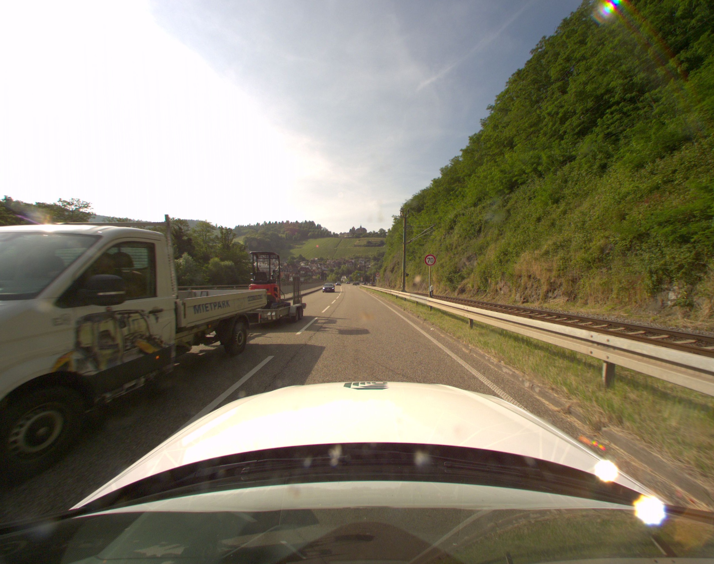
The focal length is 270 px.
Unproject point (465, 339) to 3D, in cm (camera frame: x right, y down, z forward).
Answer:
(236, 135, 611)

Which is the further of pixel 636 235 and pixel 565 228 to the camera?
pixel 565 228

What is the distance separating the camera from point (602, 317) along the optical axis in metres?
10.8

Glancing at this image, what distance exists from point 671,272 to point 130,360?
16.3m

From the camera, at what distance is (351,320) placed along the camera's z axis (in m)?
10.6

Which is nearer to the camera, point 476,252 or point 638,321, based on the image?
point 638,321

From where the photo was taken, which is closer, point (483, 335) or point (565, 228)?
point (483, 335)

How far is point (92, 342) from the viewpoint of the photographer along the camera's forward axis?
2.71m

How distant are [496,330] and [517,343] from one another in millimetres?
1435

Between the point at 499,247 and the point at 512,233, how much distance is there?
1860mm

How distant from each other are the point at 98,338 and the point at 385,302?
17.2 meters

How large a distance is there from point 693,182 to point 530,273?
339 inches

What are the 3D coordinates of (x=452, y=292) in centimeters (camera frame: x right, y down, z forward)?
(1102, 140, 3269)

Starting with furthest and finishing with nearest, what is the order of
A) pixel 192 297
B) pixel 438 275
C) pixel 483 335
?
pixel 438 275 → pixel 483 335 → pixel 192 297

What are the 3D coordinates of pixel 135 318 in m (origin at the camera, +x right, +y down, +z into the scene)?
(-2.71, 0.45, 3.19)

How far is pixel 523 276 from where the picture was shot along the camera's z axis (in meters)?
19.2

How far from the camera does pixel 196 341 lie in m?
4.25

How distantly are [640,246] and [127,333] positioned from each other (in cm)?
1753

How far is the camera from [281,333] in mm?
8113

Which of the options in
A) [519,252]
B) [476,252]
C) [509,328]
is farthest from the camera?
[476,252]

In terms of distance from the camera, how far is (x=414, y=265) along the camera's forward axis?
50.6 metres

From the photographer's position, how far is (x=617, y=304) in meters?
12.5

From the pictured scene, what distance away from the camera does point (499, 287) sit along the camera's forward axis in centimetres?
2277
